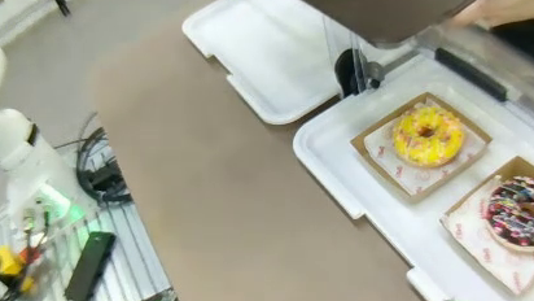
I'm curious how wide the yellow donut near (428, 134) is. Use cm.
9.4 cm.
Okay, the yellow donut near (428, 134) versus the chocolate donut near (525, 212): which one's closer to the camera?
The chocolate donut.
